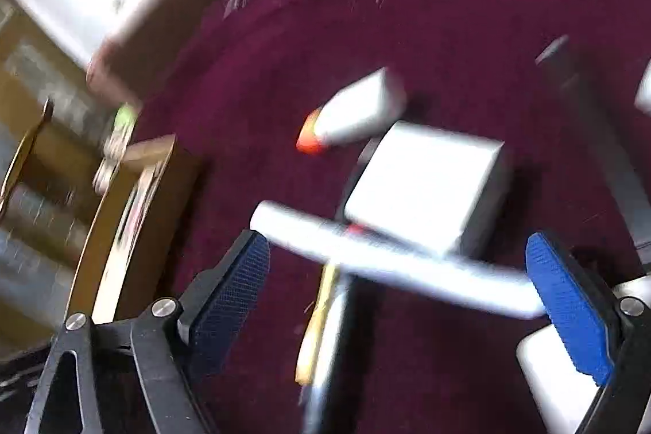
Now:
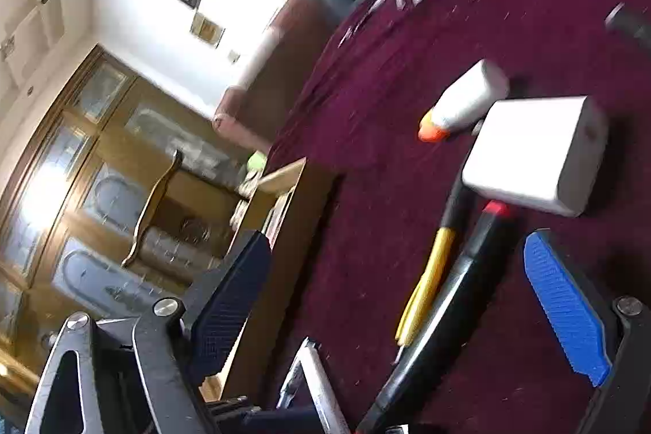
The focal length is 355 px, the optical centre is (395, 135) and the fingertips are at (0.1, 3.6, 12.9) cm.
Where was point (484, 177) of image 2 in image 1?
[374, 212]
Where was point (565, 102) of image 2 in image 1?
[475, 148]
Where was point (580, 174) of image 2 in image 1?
[480, 223]
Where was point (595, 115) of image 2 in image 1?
[502, 167]
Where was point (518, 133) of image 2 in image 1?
[417, 170]
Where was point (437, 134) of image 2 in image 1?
[320, 144]
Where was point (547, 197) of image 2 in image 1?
[442, 247]
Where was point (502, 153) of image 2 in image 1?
[396, 189]
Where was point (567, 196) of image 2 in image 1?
[463, 247]
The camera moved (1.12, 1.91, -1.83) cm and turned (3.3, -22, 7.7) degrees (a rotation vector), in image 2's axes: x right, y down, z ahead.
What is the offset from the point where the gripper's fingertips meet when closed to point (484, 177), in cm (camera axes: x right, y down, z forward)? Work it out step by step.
Same point in image 1: (374, 212)
Lens distortion: small
Without the rotation = (374, 212) rotated by (-3.3, 22, -7.7) degrees = (528, 232)
Parallax in y = 232 - 177 = 55 px
Pixels from centre = 232 - 135 = 97 px
Depth = (focal length * move down - pixels from centre * move ahead) / parallax = (355 * 1.91 - 97 * (-1.83)) / 55 = (678.05 - (-177.51)) / 55 = 855.56 / 55 = 15.6 cm
Right of the camera ≈ 4.1 cm
Down from the camera ≈ 1.9 cm
Offset = (right, down, depth) - fingertips = (4.1, 1.9, 15.6) - (0.1, 3.6, 12.9) = (4.0, -1.7, 2.7) cm
Would closing now pinch that exact spot? no
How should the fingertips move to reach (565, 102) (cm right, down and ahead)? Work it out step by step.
Same point in image 1: (475, 148)
Lens distortion: too large to triangulate
Estimated depth ≈ 13.8 cm
Right of the camera ≈ 7.3 cm
Down from the camera ≈ -1.4 cm
Offset = (right, down, depth) - fingertips = (7.3, -1.4, 13.8) - (0.1, 3.6, 12.9) = (7.2, -5.0, 0.9) cm
Would closing now pinch that exact spot? no
